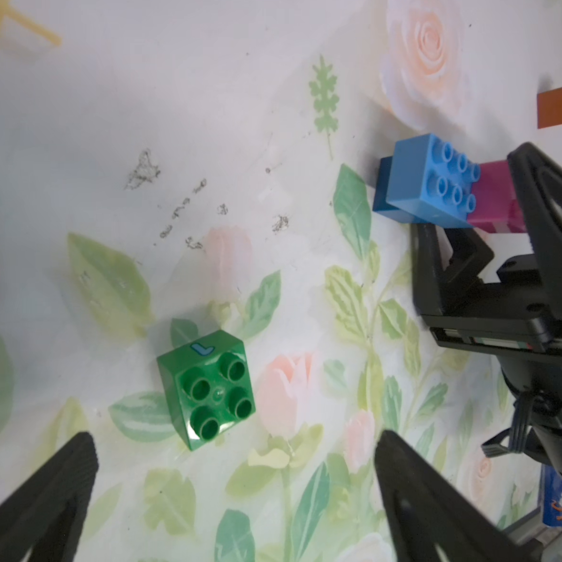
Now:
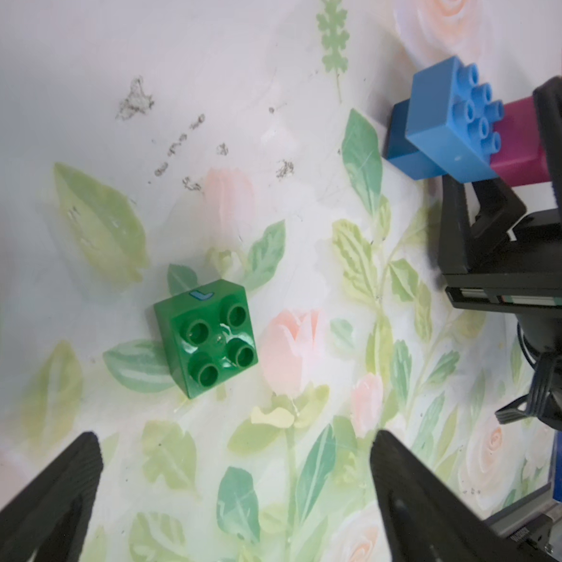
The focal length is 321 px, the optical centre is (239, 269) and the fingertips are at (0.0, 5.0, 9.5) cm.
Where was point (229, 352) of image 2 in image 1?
[229, 404]
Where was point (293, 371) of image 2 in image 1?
[288, 413]
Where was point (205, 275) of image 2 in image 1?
[205, 326]
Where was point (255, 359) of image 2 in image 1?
[252, 409]
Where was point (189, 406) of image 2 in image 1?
[189, 453]
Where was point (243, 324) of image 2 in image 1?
[242, 377]
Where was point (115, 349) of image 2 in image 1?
[120, 402]
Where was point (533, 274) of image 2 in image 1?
[498, 320]
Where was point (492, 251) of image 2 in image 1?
[464, 294]
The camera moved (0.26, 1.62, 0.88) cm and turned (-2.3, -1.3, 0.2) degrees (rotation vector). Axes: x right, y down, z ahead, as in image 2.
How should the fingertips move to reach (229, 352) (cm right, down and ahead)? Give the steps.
In image 1: (229, 404)
Lens distortion: small, but non-square pixels can throw off triangulation
Depth by eye: about 12.4 cm
Right of the camera: about -0.4 cm
Down from the camera: about 3.0 cm
From the fingertips = (right, down, depth) - fingertips = (-0.4, 3.0, 12.4) - (0.0, 5.0, 9.5) = (-0.4, -2.0, 2.9) cm
Is that point where the fingertips would close? no
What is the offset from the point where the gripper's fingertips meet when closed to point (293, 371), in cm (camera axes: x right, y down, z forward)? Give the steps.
In image 1: (288, 413)
Lens distortion: small, but non-square pixels can throw off triangulation
Depth by eye: about 17.0 cm
Right of the camera: about 2.9 cm
Down from the camera: about 5.1 cm
From the fingertips = (right, down, depth) - fingertips = (2.9, 5.1, 17.0) - (0.0, 5.0, 9.5) = (2.9, 0.1, 7.5) cm
Is that point where the fingertips would close? no
